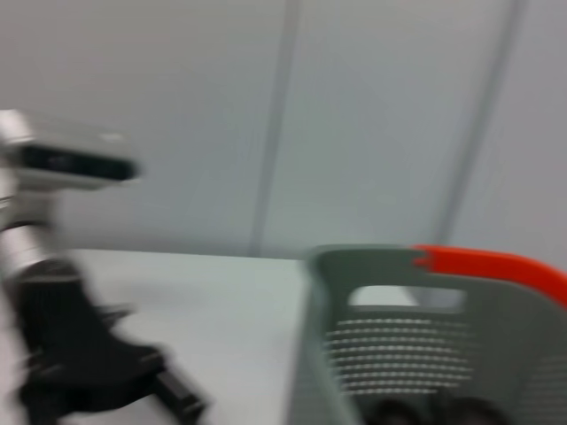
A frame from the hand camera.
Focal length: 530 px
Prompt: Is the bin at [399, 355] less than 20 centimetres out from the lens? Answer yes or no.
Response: no

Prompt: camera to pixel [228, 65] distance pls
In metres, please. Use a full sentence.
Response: Pixel [228, 65] lies at roughly 0.690 metres from the camera.

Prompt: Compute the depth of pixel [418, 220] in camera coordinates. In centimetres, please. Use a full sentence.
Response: Pixel [418, 220] sits 86.2 centimetres from the camera.

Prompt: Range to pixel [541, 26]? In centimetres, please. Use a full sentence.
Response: The camera is separated from pixel [541, 26] by 71.8 centimetres.

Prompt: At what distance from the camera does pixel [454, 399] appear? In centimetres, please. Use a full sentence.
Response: The distance between the lens and pixel [454, 399] is 52.6 centimetres.

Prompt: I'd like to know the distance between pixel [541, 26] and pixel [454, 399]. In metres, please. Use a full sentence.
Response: Taking depth into account, pixel [541, 26] and pixel [454, 399] are 0.503 metres apart.

